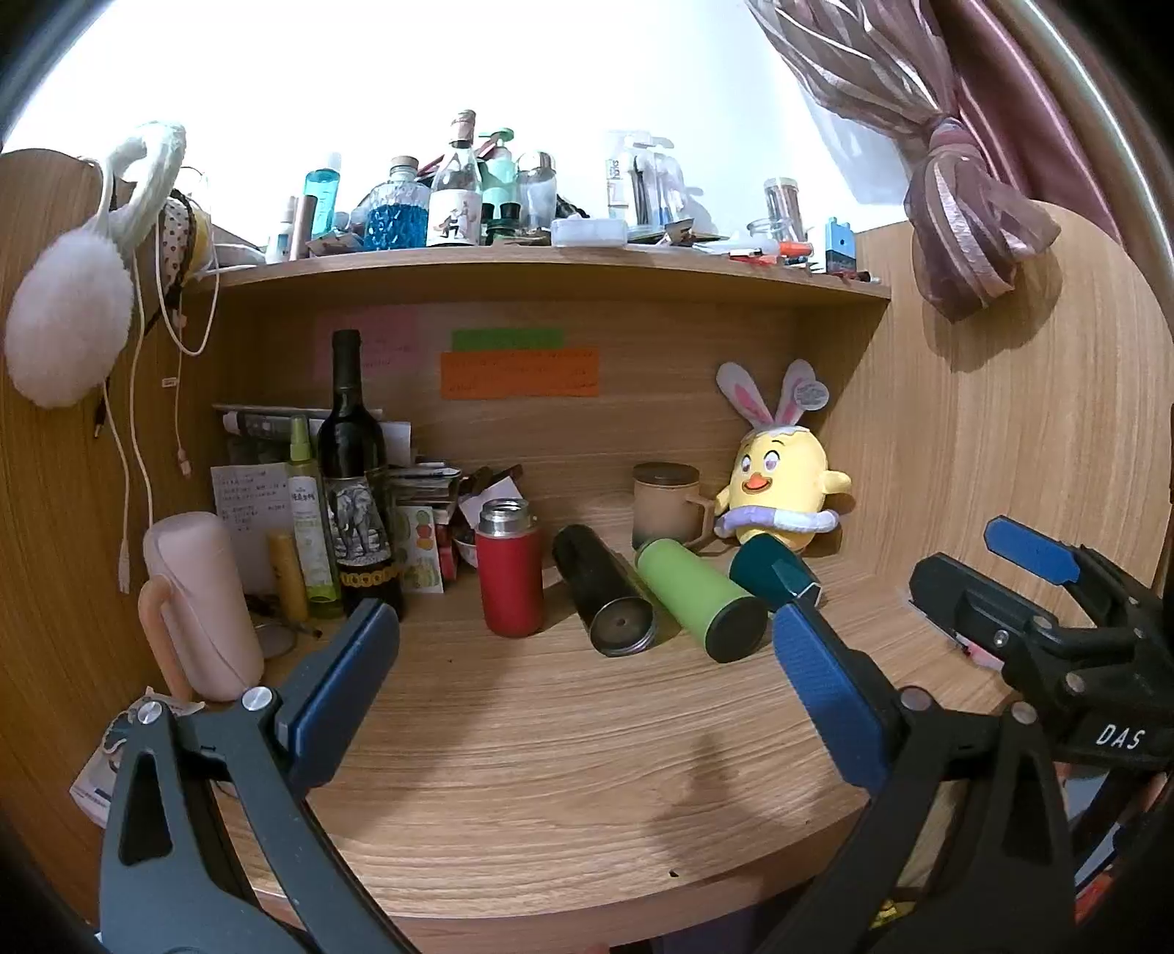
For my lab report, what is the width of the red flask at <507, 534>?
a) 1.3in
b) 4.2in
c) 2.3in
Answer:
c) 2.3in
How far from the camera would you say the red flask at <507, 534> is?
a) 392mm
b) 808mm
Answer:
a) 392mm
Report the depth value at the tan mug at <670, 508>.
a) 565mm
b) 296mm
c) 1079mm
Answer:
a) 565mm
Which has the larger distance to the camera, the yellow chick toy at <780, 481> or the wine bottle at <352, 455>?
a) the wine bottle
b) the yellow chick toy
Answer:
b) the yellow chick toy
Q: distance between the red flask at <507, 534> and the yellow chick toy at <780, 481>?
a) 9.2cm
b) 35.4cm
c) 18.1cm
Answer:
b) 35.4cm
